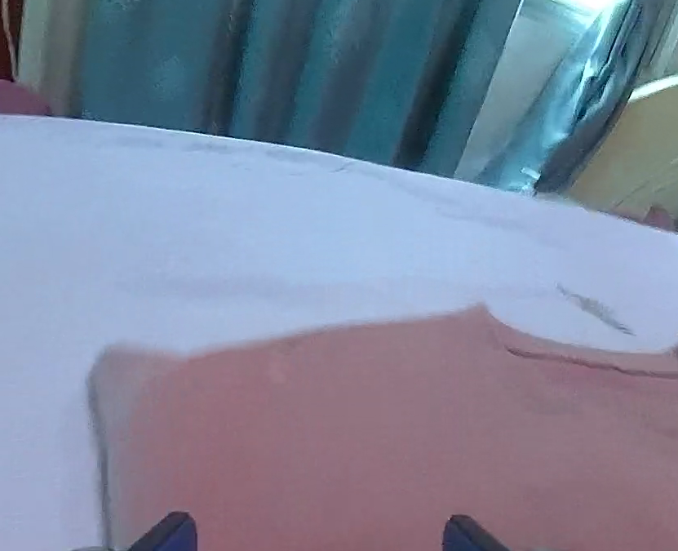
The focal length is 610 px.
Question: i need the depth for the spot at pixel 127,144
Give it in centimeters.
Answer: 40.8 centimeters

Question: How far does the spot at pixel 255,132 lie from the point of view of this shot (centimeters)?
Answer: 130.6 centimeters

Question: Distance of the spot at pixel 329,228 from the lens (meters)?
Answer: 0.374 meters

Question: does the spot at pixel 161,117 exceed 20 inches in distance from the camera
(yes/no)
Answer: yes

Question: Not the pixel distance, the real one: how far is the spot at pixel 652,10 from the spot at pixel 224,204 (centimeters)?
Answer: 136.1 centimeters

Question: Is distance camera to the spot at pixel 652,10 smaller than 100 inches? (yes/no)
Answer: yes

